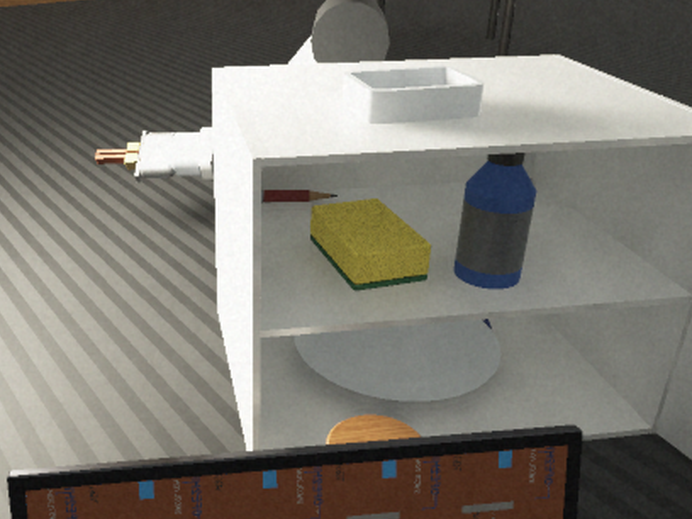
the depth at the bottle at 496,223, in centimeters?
65.6 cm or so.
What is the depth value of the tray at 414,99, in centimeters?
Looks like 61.5 cm.
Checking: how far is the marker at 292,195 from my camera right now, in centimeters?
83.1 cm or so.
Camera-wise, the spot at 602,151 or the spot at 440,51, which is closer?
The spot at 602,151 is closer.
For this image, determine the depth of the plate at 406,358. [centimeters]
The depth is 83.3 cm.
